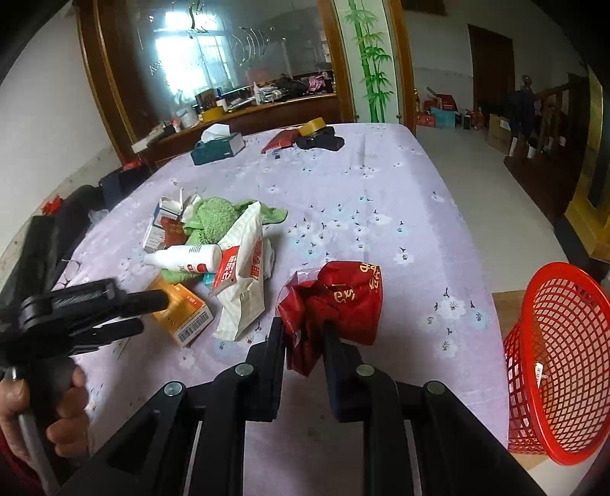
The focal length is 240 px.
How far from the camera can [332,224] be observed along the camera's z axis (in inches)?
11.18

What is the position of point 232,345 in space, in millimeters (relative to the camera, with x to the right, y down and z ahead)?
(-61, 73, 194)

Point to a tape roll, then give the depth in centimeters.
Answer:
(312, 126), 53.4 centimeters

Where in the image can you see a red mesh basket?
[561, 355]

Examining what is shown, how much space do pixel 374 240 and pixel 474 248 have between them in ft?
0.39

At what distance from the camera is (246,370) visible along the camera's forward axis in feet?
0.25

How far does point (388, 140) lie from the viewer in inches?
18.50

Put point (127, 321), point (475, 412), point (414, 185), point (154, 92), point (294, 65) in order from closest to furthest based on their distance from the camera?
point (475, 412) → point (127, 321) → point (414, 185) → point (294, 65) → point (154, 92)

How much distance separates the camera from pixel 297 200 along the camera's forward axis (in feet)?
1.12

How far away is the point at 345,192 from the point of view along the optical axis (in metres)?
0.33

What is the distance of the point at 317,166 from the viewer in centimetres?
42.3

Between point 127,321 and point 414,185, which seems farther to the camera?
point 414,185

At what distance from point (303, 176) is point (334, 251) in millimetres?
208

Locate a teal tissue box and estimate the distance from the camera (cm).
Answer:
[217, 147], 57.0 cm

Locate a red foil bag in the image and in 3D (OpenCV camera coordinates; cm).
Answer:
(336, 301), at (1.8, 2.0, 12.1)

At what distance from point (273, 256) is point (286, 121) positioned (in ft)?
2.60

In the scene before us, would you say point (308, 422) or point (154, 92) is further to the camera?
point (154, 92)

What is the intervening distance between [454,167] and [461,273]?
93.40 inches

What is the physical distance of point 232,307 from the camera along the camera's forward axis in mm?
186

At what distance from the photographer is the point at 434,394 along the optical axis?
61 mm

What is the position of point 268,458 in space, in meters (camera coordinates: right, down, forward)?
(-0.022, 0.134, 0.119)
